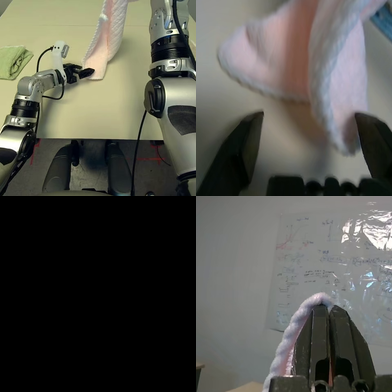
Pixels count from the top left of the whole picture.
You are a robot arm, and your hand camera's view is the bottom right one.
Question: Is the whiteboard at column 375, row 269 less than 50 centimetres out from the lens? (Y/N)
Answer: N

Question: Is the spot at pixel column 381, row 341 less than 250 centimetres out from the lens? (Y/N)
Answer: Y

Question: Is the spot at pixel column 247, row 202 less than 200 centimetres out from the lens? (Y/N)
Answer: Y

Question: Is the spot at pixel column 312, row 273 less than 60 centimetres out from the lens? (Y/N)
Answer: N

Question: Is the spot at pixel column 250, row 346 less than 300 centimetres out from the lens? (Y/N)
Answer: Y

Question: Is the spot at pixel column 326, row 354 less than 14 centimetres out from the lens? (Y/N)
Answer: Y

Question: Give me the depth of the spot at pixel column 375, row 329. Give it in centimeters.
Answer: about 107.6 centimetres

